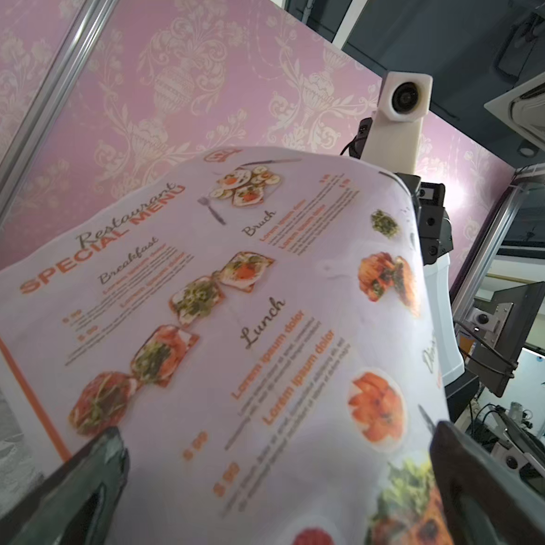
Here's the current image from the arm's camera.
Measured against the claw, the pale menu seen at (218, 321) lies left.
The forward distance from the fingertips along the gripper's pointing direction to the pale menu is five centimetres.
